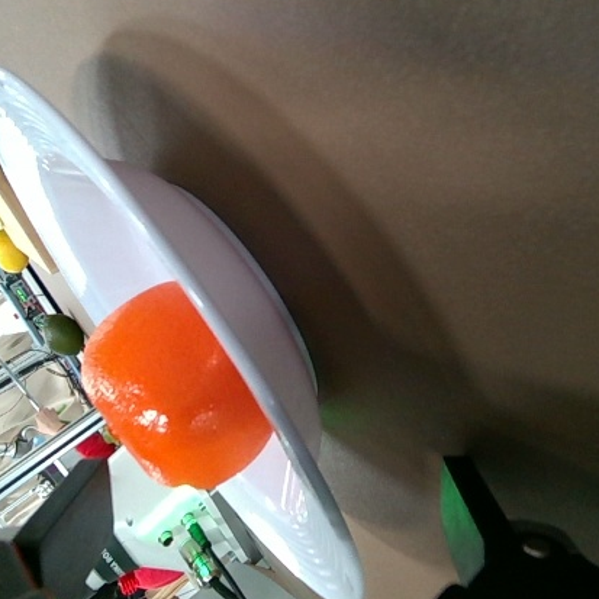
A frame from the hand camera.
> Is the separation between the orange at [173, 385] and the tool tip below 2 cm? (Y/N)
N
